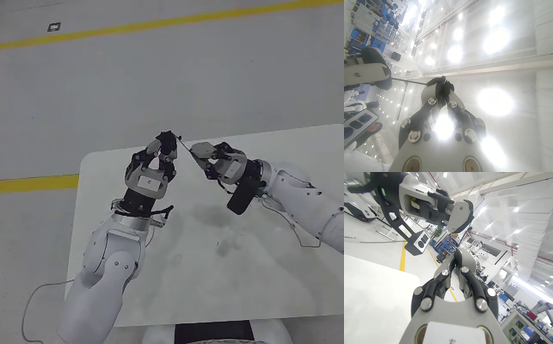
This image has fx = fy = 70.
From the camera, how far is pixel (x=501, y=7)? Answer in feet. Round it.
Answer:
Close to 7 ft.
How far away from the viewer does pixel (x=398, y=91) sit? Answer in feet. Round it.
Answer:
Maybe 17 ft.
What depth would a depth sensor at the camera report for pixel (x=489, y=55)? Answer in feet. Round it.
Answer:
Depth: 7 ft.
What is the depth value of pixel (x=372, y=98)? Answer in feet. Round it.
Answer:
About 19 ft.
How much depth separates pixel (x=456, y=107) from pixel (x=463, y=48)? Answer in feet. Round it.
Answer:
About 9 ft further away.
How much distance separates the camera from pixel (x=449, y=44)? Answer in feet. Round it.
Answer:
Roughly 11 ft from the viewpoint.
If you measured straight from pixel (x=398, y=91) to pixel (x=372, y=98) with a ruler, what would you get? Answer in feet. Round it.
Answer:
Best guess: 8 ft.
